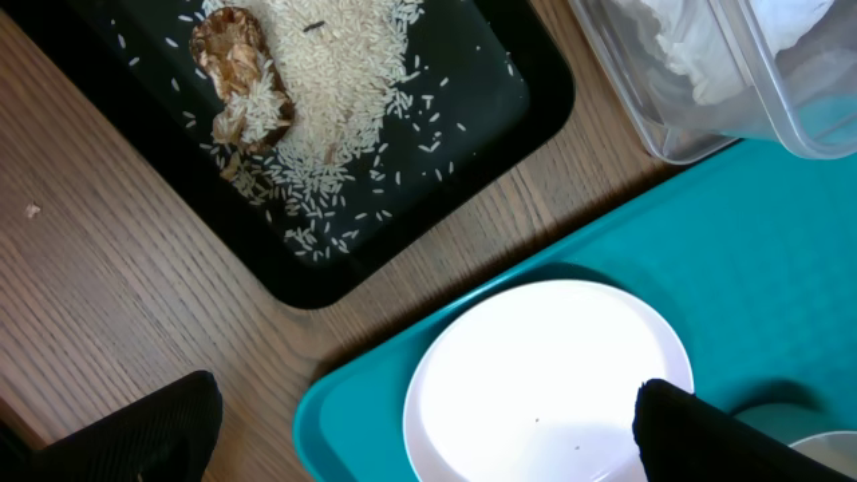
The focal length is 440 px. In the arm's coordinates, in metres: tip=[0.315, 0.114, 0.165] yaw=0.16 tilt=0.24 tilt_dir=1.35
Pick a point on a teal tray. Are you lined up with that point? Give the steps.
Teal tray: at (727, 247)
Going straight down, the gripper lands at: (404, 238)
Offset right in the image ≈ 0.206 m
Offset up in the image ≈ -0.010 m
Image right, in the arm's axes = (cos(yaw), sin(yaw)) = (cos(0.16), sin(0.16)) = (0.987, 0.159)
Image up, in the arm's axes = (-sin(yaw), cos(yaw)) = (-0.159, 0.987)
Move = offset right × image right + offset up × image up = 0.206 × (0.987, 0.159) + (-0.010) × (-0.159, 0.987) = (0.205, 0.023) m
New position = tip + move = (0.315, 0.114) + (0.205, 0.023) = (0.520, 0.137) m
Distance to move = √(0.205² + 0.023²) = 0.206 m
Lined up (within 0.02 m)? 0.206 ≥ 0.02, so no
